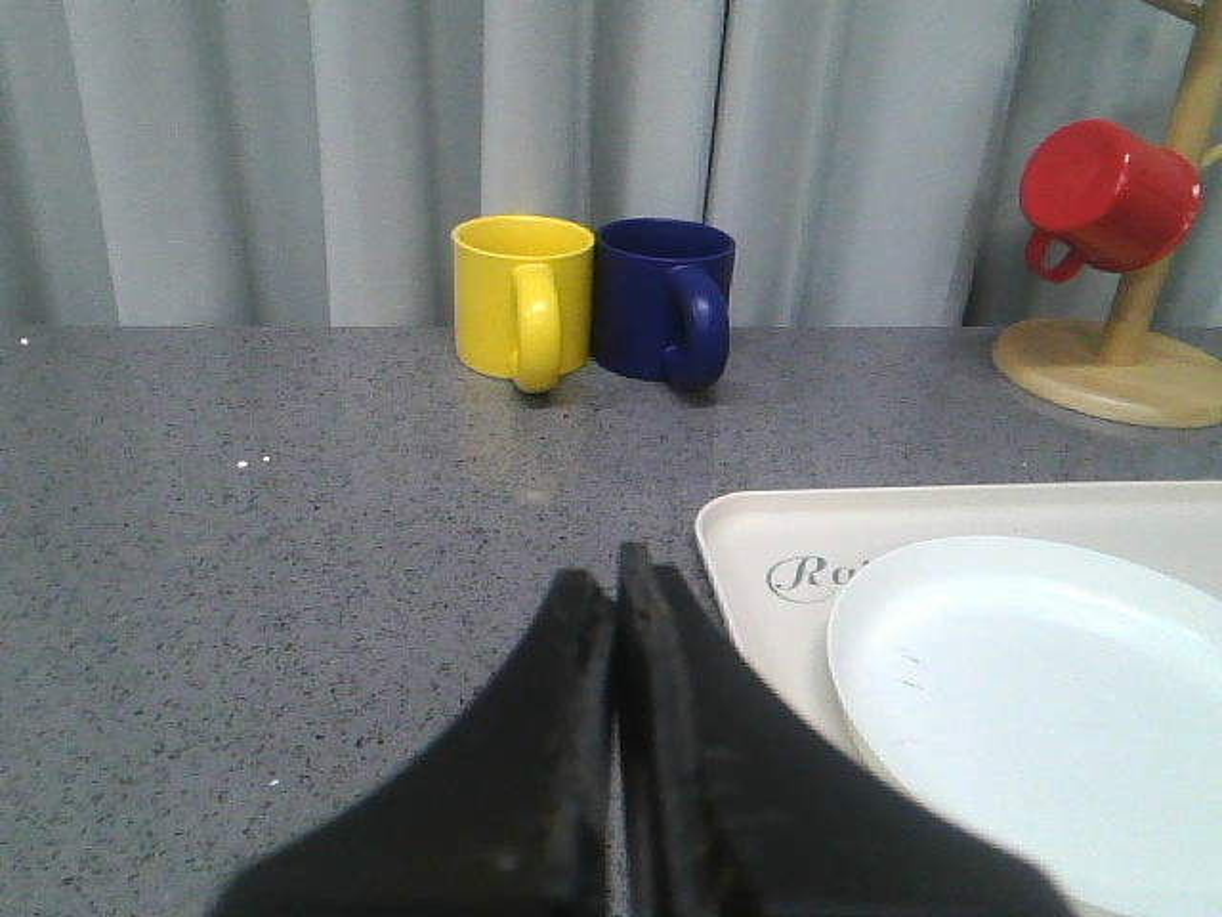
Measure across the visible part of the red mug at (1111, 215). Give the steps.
Physical size ~ 8.8 cm
Opposite edges: (1097, 118), (1120, 271)
Size in pixels = sqrt((1120 - 1097)**2 + (271 - 118)**2) = 155 px
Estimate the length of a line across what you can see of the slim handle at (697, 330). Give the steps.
Physical size ~ 6.9 cm
Opposite edges: (692, 388), (703, 272)
Size in pixels = sqrt((703 - 692)**2 + (388 - 272)**2) = 117 px
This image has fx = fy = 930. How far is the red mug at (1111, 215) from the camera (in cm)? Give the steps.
Distance from the camera = focal length * physical size / size in pixels = 930 * 8.8 / 155 = 52.8 cm
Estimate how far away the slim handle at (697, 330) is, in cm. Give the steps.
Distance from the camera = focal length * physical size / size in pixels = 930 * 6.9 / 117 = 54.8 cm
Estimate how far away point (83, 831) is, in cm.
28.7
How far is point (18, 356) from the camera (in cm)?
58.2
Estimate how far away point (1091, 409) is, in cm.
57.1
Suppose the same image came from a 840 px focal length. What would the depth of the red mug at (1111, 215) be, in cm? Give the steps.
Distance from the camera = focal length * physical size / size in pixels = 840 * 8.8 / 155 = 47.7 cm
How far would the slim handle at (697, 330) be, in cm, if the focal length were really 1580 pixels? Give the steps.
Distance from the camera = focal length * physical size / size in pixels = 1580 * 6.9 / 117 = 93.2 cm
